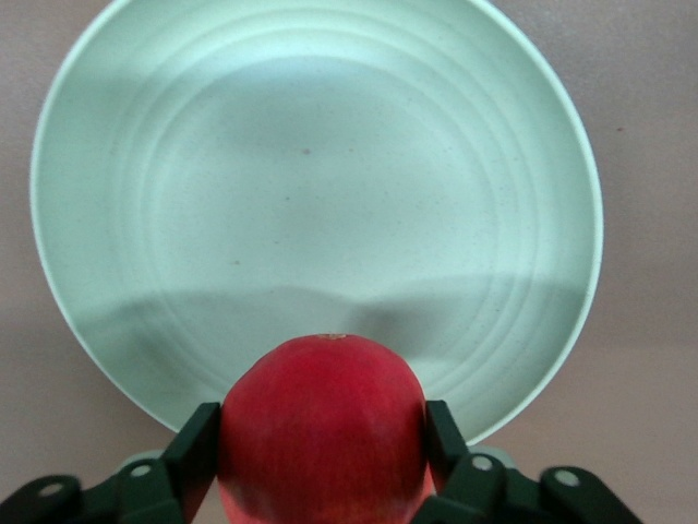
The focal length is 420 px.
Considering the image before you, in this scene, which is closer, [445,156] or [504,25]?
[504,25]

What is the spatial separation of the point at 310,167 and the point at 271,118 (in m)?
0.025

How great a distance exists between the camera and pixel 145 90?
0.162 m

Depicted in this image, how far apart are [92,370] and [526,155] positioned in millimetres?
247

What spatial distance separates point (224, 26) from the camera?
0.496 feet

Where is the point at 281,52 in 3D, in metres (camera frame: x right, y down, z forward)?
(-0.026, -0.079, 0.157)

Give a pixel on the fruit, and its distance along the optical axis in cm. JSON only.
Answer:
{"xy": [323, 421], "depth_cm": 12.4}

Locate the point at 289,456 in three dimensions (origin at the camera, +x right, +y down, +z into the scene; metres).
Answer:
(-0.018, 0.055, 0.121)

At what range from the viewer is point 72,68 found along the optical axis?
14.8cm

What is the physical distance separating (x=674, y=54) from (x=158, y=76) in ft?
0.625

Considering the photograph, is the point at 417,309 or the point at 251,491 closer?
the point at 251,491

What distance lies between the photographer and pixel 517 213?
169mm

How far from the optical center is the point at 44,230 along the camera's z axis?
0.575ft

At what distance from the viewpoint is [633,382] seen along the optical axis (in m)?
0.206

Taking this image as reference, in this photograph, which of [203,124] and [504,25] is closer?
[504,25]

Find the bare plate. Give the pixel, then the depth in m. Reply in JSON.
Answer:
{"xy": [316, 186], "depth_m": 0.178}

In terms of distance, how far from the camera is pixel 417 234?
18.2 centimetres

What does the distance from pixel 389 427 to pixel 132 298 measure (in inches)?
5.56

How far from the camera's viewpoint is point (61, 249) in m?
0.183
